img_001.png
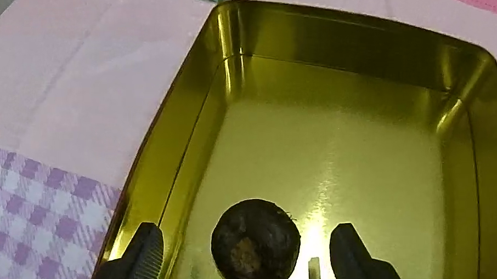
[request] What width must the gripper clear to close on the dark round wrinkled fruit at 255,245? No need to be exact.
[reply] 4 cm
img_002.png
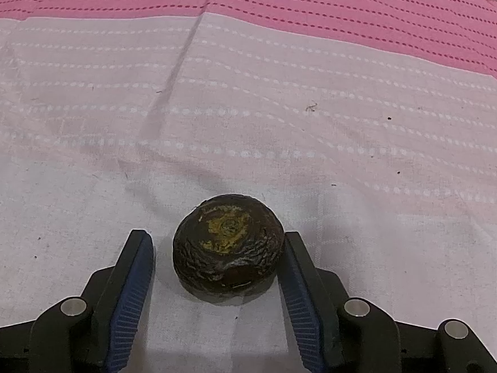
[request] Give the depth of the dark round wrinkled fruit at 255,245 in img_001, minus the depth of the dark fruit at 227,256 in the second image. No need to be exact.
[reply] 3 cm
